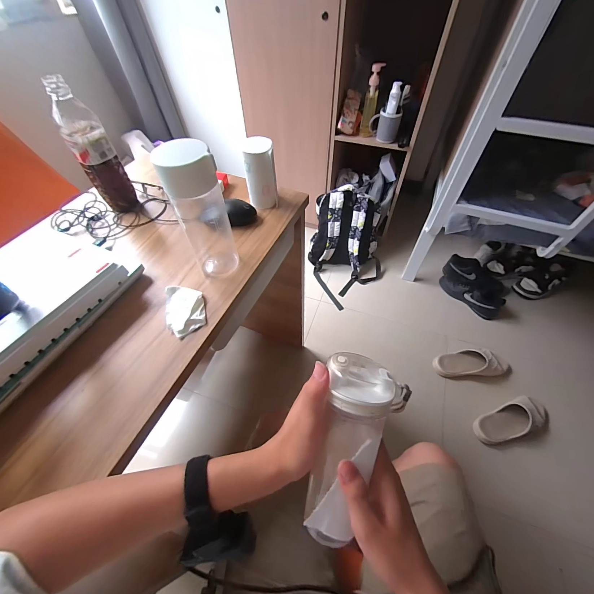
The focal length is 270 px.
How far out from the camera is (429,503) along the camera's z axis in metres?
0.472

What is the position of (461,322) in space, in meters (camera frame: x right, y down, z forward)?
(0.853, 0.130, 1.409)

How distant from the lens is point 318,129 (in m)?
1.202

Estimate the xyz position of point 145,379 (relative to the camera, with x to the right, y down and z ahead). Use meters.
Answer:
(-0.207, 0.112, 0.372)

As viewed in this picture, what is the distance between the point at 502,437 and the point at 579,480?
468mm

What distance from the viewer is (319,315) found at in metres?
1.310

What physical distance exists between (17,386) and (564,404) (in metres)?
1.740

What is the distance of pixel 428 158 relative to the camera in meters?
1.699

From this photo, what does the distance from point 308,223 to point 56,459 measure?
4.465ft

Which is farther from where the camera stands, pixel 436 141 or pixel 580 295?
pixel 436 141

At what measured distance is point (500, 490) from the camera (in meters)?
0.897

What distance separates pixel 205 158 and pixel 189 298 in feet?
0.720

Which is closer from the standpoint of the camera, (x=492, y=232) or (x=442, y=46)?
(x=442, y=46)

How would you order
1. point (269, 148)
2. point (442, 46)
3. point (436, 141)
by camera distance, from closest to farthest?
point (269, 148) → point (442, 46) → point (436, 141)

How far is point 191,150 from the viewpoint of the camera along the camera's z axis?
1.074ft

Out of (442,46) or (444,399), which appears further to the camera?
(444,399)

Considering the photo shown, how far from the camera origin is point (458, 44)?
128.0cm

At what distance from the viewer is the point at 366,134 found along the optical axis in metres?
1.186

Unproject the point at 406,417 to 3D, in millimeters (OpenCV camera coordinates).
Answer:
(442, 485, 1094)

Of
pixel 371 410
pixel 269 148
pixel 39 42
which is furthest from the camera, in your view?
pixel 39 42

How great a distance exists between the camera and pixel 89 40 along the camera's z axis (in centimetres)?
115.9

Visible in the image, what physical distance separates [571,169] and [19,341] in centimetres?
172.6

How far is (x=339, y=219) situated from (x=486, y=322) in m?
0.915
